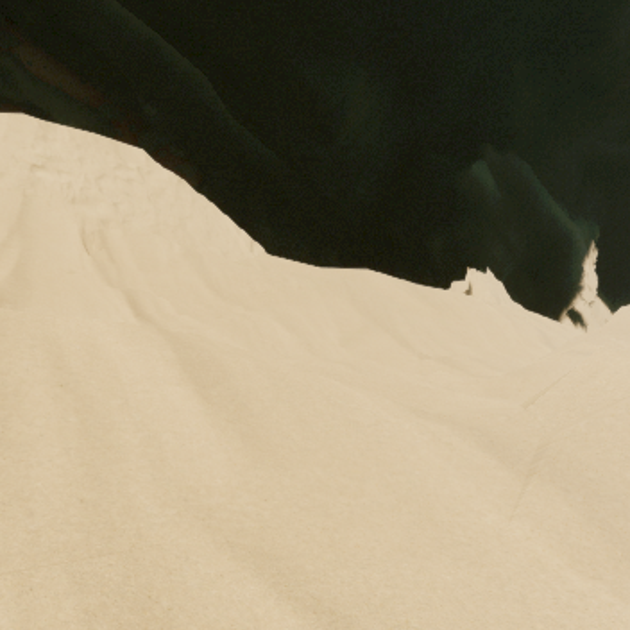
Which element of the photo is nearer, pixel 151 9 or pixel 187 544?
pixel 187 544

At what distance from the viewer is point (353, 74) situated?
2876 cm

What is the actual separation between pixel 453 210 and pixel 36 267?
86.1 ft

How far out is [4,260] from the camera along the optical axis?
979 cm

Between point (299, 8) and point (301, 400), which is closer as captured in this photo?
point (301, 400)

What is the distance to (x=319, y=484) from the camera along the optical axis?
2.75 meters

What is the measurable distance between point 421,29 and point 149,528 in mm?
31136

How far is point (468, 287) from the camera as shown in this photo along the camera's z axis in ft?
87.6

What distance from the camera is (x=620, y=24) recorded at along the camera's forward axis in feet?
103

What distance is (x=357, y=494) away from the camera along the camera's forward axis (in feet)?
8.80

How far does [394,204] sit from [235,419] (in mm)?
33459

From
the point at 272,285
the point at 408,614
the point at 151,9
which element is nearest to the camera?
the point at 408,614

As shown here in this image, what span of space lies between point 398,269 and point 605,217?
1936 centimetres

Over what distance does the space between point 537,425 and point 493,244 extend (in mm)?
30694

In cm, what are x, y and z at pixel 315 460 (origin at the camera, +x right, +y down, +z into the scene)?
(1, 78, 297)

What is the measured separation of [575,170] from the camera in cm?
3927

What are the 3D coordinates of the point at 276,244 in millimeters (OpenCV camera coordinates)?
(-1864, -3569, 32668)

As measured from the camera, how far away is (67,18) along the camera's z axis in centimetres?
2698

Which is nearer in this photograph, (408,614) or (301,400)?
(408,614)

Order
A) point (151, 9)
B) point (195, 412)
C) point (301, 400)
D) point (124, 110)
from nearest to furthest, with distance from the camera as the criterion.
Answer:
point (195, 412) < point (301, 400) < point (151, 9) < point (124, 110)

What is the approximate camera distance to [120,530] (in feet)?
7.76

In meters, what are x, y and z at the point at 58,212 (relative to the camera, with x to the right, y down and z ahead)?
(-4.75, -1.80, 12.07)

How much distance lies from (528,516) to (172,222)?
1356 centimetres
